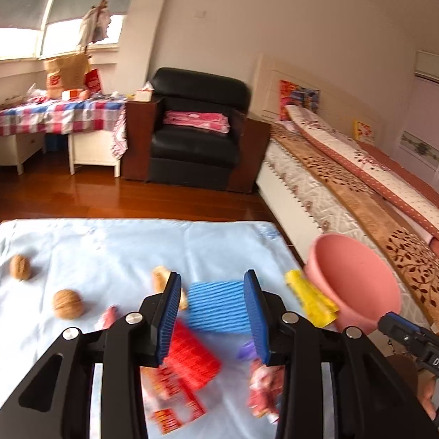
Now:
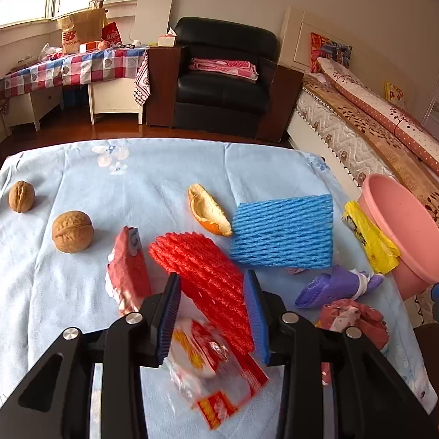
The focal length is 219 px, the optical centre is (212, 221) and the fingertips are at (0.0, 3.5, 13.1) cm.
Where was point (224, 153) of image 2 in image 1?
[184, 234]
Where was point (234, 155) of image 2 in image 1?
[193, 234]
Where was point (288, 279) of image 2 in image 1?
[231, 339]
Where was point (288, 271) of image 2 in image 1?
[231, 333]
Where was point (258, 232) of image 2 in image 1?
[205, 307]
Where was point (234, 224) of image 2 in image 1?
[189, 300]
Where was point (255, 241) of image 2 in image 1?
[204, 313]
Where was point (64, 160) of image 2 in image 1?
[53, 237]
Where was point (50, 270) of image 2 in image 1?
[52, 330]
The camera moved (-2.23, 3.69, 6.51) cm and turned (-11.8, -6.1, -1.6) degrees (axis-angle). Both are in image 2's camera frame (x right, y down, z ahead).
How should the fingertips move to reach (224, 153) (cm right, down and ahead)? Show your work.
Match in image 1: (184, 234)
Lens distortion: too large to triangulate
Estimated depth: about 27.8 cm
Right of the camera: about 1.6 cm
Down from the camera: about -9.1 cm
From the fingertips = (right, down, depth) - fingertips = (1.6, -9.1, 27.8) - (0.0, 3.5, 13.1) = (1.6, -12.6, 14.7) cm
Between the fingers? no
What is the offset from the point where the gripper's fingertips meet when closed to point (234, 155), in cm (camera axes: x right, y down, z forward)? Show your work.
Match in image 1: (193, 234)
Lens distortion: too large to triangulate
Estimated depth: about 28.0 cm
Right of the camera: about 3.0 cm
Down from the camera: about -8.8 cm
From the fingertips = (right, down, depth) - fingertips = (3.0, -8.8, 28.0) - (0.0, 3.5, 13.1) = (3.0, -12.3, 14.9) cm
Between the fingers? no
